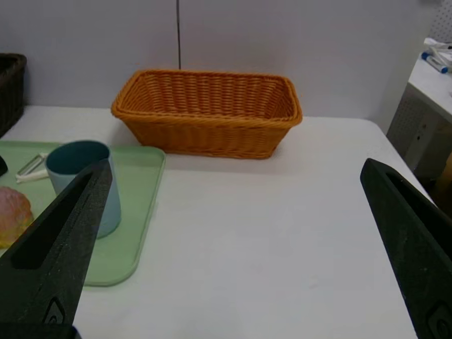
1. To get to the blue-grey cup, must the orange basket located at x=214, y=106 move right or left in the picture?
left
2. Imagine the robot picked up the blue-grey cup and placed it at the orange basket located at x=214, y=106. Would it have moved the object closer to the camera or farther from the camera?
farther
